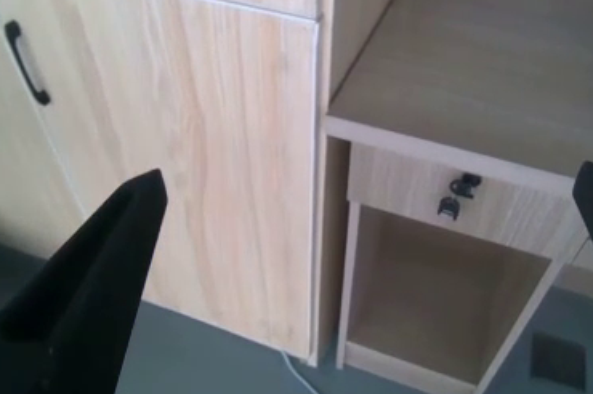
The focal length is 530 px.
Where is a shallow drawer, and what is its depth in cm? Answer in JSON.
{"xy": [513, 215], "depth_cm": 61.9}
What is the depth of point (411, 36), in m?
0.699
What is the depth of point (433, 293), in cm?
108.6
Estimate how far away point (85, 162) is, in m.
0.817
